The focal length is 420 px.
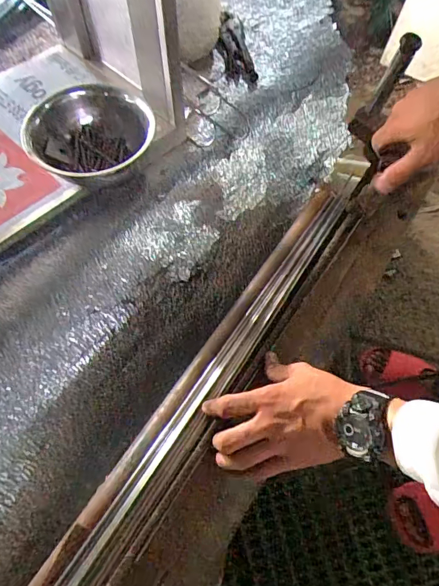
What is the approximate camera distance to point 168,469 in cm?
41.6

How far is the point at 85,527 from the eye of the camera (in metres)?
0.392

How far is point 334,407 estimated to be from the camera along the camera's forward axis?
37.2 centimetres

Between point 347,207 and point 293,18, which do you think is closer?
point 347,207

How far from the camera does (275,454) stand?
377mm

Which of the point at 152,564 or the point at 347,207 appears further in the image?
the point at 347,207

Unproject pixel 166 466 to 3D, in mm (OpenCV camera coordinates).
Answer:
(-53, 174, 418)

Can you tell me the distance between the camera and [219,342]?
1.604 feet

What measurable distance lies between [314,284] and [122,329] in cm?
25.6

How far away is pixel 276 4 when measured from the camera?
787 mm

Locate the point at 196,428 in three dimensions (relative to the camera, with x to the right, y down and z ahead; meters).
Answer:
(-0.023, 0.140, 0.431)

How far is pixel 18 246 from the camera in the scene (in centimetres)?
49.8

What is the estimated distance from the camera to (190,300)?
602 millimetres

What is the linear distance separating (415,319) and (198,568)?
0.883 metres

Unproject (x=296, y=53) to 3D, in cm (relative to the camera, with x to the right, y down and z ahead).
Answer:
(13.5, -41.6, 72.6)

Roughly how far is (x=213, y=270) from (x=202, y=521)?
1.104 feet

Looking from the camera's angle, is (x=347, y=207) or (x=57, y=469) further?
(x=347, y=207)

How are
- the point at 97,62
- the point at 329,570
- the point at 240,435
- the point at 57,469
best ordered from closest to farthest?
the point at 240,435 < the point at 57,469 < the point at 97,62 < the point at 329,570

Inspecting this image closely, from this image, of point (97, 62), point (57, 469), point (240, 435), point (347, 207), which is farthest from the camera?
point (97, 62)

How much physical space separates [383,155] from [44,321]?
45.5 centimetres

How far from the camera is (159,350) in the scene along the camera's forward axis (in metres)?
0.577

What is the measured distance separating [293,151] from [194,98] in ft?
0.587

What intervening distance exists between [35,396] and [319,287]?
0.368m
